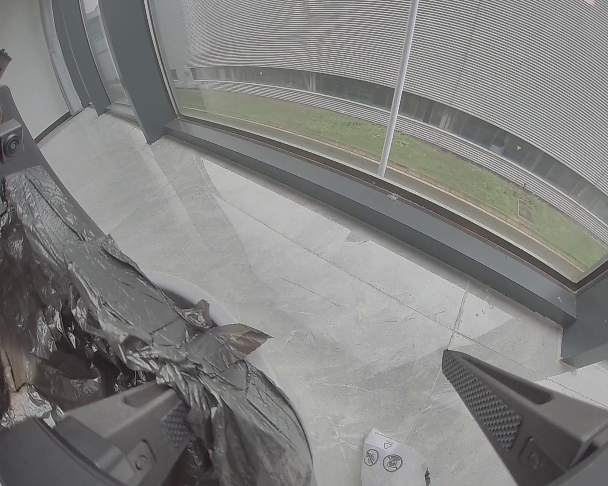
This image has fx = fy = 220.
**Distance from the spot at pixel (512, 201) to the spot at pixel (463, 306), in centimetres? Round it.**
21

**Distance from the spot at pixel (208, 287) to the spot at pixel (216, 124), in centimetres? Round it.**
53

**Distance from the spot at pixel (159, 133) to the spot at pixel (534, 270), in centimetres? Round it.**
118

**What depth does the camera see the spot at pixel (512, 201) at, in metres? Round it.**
0.28

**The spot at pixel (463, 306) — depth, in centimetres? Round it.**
31

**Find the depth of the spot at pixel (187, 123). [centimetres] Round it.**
69

